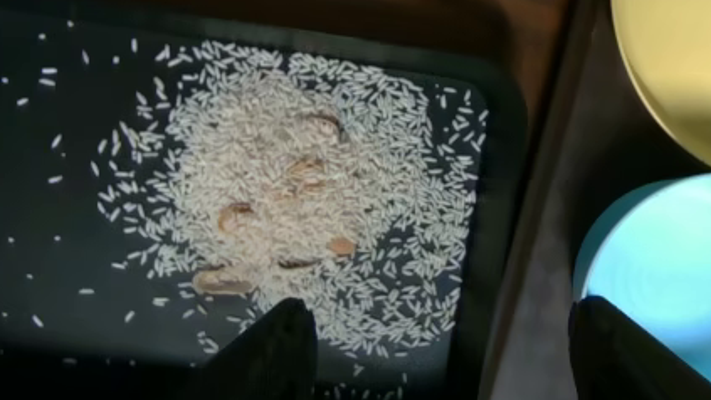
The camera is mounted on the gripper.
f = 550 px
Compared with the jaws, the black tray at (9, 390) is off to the left.
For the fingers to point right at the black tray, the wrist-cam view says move down.
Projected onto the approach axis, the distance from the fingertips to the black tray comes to 0.10 meters.
